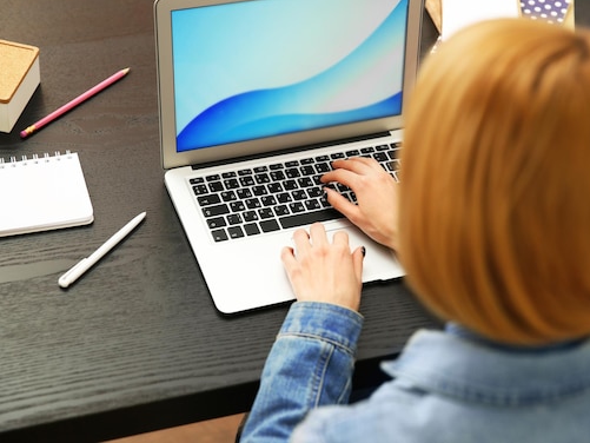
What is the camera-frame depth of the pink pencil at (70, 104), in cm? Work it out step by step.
Edges: (20, 137), (130, 69)
Real size across the view ~ 17.8 cm
Size in the image = sqrt((130 - 20)**2 + (137 - 69)**2) = 129 px
Focal length ~ 950 px
Distance from the camera = focal length * real size / size in the image = 950 * 17.8 / 129 = 131.1 cm
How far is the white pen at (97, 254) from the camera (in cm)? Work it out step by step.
Edges: (59, 286), (146, 216)
Real size across the view ~ 12.7 cm
Size in the image = sqrt((146 - 59)**2 + (286 - 216)**2) = 112 px
Distance from the camera = focal length * real size / size in the image = 950 * 12.7 / 112 = 107.7 cm
